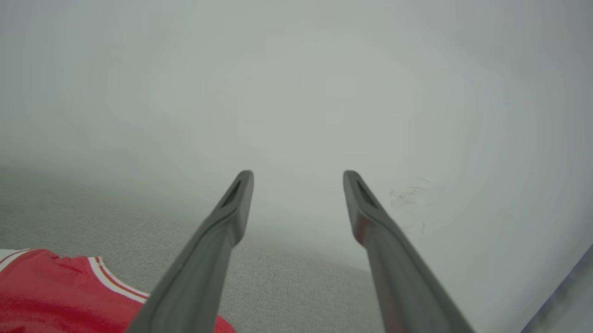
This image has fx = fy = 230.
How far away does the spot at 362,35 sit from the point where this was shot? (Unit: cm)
44.8 centimeters.
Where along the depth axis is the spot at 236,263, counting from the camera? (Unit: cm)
35.0 centimeters.
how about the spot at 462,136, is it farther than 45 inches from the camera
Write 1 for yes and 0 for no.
0
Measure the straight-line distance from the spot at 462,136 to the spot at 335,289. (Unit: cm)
42.7 centimeters.
